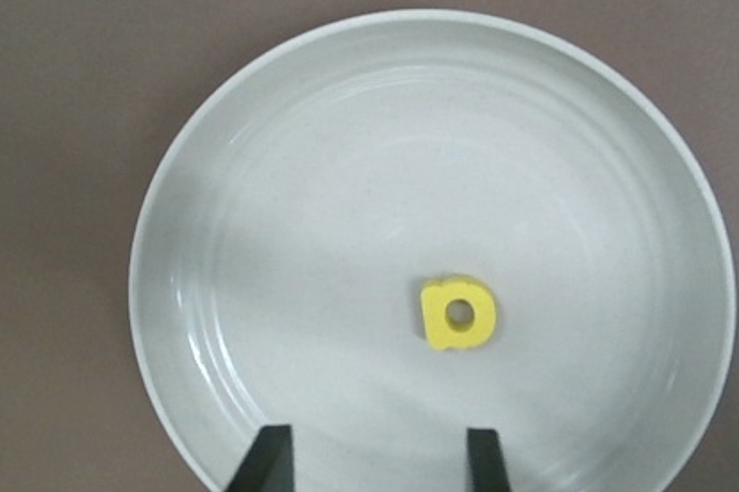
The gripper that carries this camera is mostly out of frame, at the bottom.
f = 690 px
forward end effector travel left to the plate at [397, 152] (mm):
80
